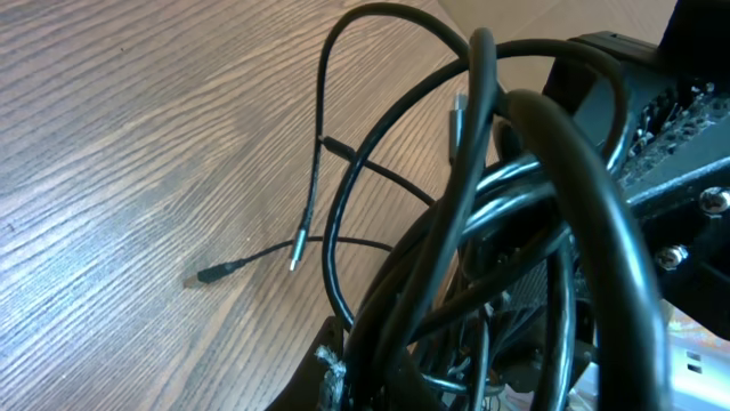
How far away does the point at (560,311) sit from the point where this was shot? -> approximately 0.089 metres
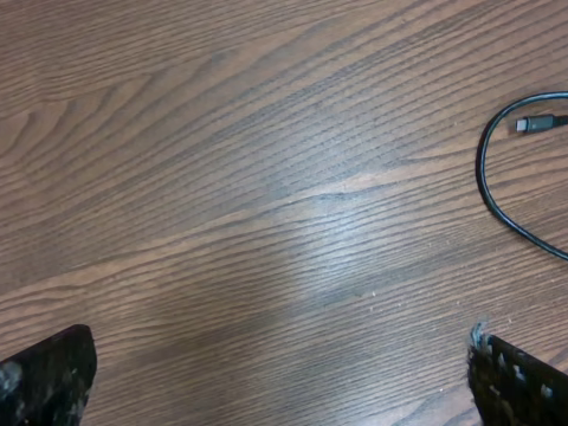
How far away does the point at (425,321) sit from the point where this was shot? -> approximately 0.267 metres
